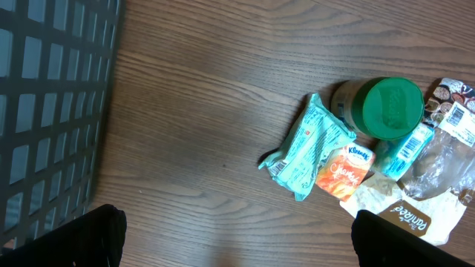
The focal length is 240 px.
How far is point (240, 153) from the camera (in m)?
0.336
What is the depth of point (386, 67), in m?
0.320
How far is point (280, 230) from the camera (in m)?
0.358
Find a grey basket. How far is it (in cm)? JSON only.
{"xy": [60, 33], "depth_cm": 17.3}
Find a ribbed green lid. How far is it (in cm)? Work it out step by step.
Position in the image: (388, 102)
Edges: (387, 78), (387, 139)
Size in pixels = 139 − 78 = 61 px
True size ≈ 6.3 cm
Depth = focal length × true size / size in pixels = 240 × 6.3 / 61 = 24.8 cm
